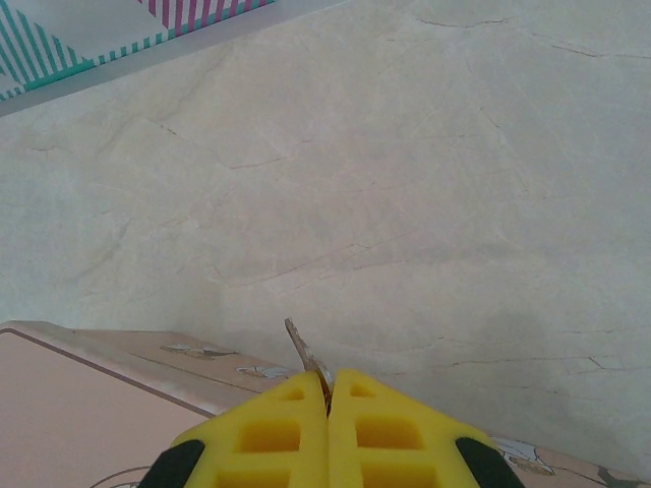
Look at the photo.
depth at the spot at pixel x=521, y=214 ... 7 inches
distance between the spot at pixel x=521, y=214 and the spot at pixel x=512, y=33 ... 3 inches
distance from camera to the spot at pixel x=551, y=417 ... 6 inches
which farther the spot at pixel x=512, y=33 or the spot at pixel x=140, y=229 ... the spot at pixel x=140, y=229
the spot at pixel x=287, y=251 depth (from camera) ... 8 inches
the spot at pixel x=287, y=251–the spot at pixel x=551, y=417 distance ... 5 inches
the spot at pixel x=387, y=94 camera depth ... 8 inches
